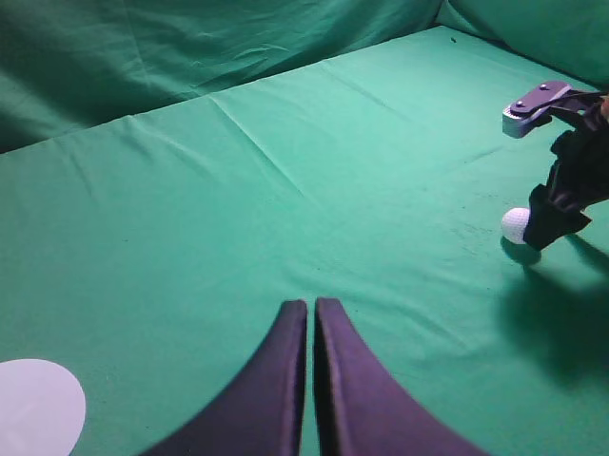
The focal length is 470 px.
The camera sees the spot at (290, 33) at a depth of 82 cm.
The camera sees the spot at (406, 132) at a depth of 69 cm.
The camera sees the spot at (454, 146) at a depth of 66 cm.
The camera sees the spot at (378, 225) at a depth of 55 cm.
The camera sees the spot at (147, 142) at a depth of 67 cm.
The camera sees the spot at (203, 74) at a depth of 78 cm.
